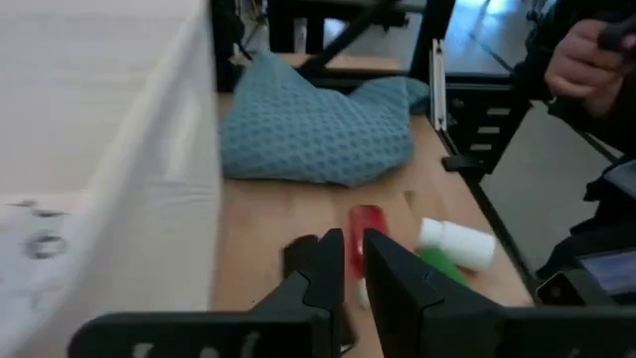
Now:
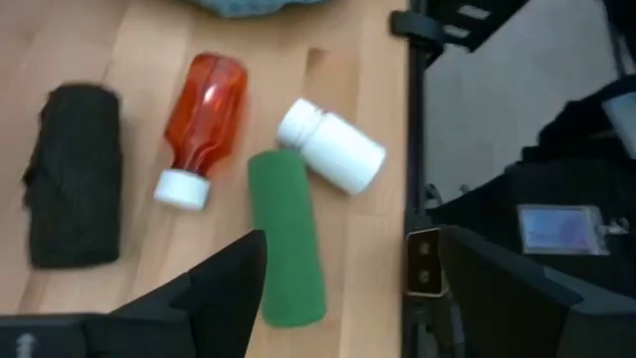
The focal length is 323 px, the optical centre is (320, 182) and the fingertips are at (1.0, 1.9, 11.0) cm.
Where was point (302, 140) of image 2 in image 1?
[438, 241]
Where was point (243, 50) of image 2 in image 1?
[369, 201]
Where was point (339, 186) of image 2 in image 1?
[471, 267]
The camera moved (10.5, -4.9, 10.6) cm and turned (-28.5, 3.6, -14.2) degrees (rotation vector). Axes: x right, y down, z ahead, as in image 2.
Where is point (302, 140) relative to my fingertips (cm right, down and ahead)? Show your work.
In image 1: (438, 241)
Lens distortion: small
With the camera's turn undone = (438, 241) rotated by (28.5, -3.6, 14.2) degrees = (419, 104)
Disparity in x = 419 - 302 = 117 px
Pixels from centre = 419 - 320 = 99 px
Depth = (focal length * move right - pixels from centre * move ahead) / disparity = (323 * 10.5 - 99 * 10.6) / 117 = (3391.5 - 1049.4) / 117 = 2342.1 / 117 = 20.0 cm
Right of the camera = (x - centre x) * depth / focal length = (302 - 320) * 20.0 / 323 = -1.1 cm
Down from the camera = (y - centre y) * depth / focal length = (140 - 182) * 20.0 / 323 = -2.6 cm
From the fingertips = (right, down, depth) - fingertips = (-1.1, -2.6, 20.0) - (1.0, 1.9, 11.0) = (-2.1, -4.5, 9.0) cm
Between the fingers? no
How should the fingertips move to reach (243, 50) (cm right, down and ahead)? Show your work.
In image 1: (369, 201)
Lens distortion: small
With the camera's turn undone = (369, 201) rotated by (28.5, -3.6, 14.2) degrees = (366, 43)
Disparity in x = 366 - 243 = 123 px
Pixels from centre = 366 - 320 = 46 px
Depth = (focal length * move right - pixels from centre * move ahead) / disparity = (323 * 10.5 - 46 * 10.6) / 123 = (3391.5 - 487.6) / 123 = 2903.9 / 123 = 23.6 cm
Right of the camera = (x - centre x) * depth / focal length = (243 - 320) * 23.6 / 323 = -5.6 cm
Down from the camera = (y - centre y) * depth / focal length = (50 - 182) * 23.6 / 323 = -9.6 cm
From the fingertips = (right, down, depth) - fingertips = (-5.6, -9.6, 23.6) - (1.0, 1.9, 11.0) = (-6.6, -11.5, 12.6) cm
Between the fingers? no
